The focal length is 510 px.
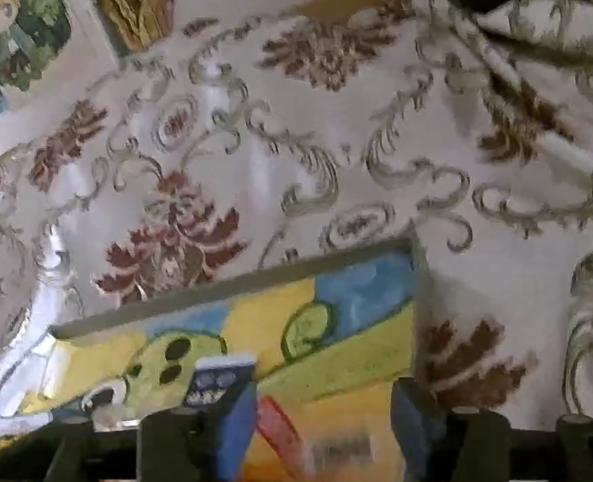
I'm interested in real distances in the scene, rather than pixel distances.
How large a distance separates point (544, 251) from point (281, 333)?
0.167 metres

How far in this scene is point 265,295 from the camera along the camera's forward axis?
13.71 inches

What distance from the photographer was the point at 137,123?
1.968 ft

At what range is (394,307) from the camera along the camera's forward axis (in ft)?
0.937

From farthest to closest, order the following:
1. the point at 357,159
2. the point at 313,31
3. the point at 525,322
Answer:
the point at 313,31
the point at 357,159
the point at 525,322

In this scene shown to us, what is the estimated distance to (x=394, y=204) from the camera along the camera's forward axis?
40.1cm

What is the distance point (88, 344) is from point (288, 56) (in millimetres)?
381

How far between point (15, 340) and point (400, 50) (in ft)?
1.684

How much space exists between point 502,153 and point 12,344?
1.623 ft

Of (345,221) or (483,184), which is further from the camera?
(345,221)

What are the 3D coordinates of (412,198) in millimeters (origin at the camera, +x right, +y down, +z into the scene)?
(90, -33, 388)

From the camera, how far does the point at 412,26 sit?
0.573 meters

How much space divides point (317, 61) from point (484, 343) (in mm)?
404

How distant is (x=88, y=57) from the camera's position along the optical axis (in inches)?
38.91

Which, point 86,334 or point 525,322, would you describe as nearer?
point 525,322

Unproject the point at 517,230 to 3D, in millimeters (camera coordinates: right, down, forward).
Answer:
(134, -8, 289)

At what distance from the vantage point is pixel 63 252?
1.694ft

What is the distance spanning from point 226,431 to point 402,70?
1.596ft

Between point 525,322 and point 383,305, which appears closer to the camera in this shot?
point 525,322

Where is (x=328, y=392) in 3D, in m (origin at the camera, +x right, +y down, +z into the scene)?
(0.016, 0.079, 0.258)

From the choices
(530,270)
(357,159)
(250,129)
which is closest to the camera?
(530,270)

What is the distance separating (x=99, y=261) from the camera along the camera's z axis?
0.507 m

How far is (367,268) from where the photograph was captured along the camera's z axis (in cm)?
31.4
